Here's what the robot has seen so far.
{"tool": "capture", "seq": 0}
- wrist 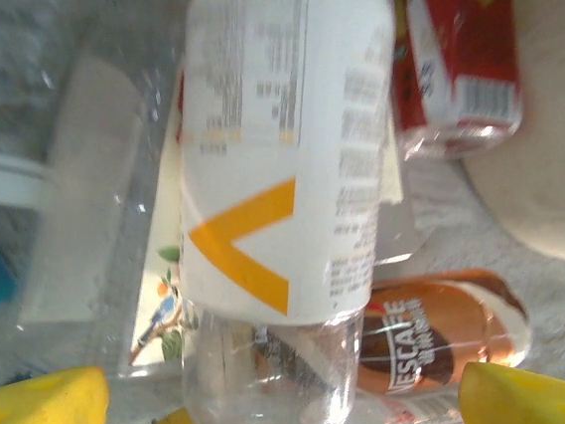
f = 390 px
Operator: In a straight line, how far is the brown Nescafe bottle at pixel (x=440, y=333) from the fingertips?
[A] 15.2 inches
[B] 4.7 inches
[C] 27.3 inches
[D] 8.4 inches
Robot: [B]
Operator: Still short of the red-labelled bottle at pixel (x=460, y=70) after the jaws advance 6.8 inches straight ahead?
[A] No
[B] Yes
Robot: [A]
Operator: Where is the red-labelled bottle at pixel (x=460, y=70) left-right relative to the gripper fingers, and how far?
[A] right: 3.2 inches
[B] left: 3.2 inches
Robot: [A]
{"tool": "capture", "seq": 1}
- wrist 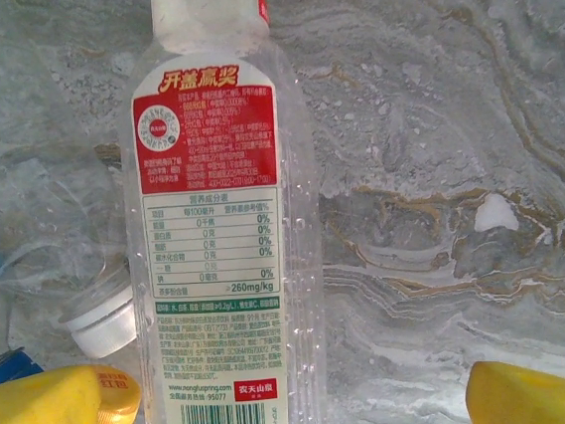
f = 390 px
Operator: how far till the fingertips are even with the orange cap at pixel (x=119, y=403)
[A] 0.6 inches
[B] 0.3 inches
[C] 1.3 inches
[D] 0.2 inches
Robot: [C]
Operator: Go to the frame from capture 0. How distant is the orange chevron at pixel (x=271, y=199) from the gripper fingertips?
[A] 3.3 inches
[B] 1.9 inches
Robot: [B]
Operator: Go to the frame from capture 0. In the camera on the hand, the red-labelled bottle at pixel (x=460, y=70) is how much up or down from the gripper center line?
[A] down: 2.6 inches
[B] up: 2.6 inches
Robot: [B]
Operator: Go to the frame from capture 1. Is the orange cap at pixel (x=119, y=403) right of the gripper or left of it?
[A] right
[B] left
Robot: [B]
